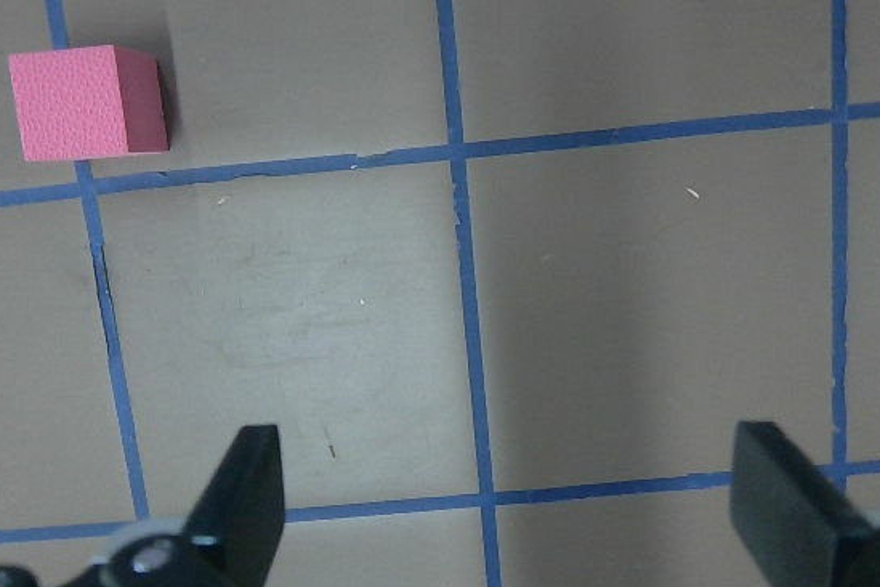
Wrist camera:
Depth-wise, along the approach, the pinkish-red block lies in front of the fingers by 268 millimetres.
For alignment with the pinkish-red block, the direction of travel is left.
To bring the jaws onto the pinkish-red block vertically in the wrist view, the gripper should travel 67 millimetres up.
